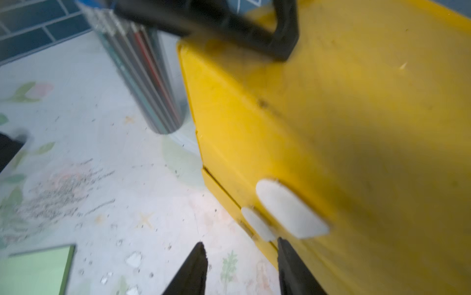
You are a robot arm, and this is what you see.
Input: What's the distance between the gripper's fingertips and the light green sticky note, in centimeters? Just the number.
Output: 29.3
